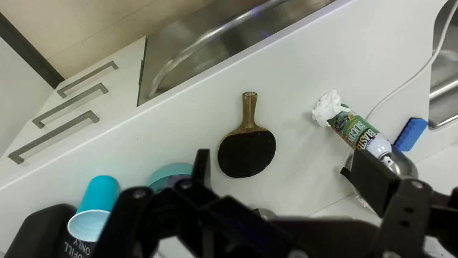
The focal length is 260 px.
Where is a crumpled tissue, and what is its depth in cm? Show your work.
Location: (327, 107)
Opposite edges: (314, 120), (340, 99)
Apparent span = √((340 - 314)² + (120 - 99)²) = 33 px
True span ≈ 7.1 cm
Depth = focal length · true span / apparent span = 260 · 7.1 / 33 = 55.9 cm
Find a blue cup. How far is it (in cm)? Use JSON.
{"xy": [100, 194], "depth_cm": 51.7}
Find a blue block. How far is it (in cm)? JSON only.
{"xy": [411, 134], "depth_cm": 70.5}
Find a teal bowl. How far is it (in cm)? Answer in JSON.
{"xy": [169, 168], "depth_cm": 57.6}
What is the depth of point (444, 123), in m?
0.756
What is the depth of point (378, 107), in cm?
64.8
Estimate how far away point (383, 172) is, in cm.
12.7
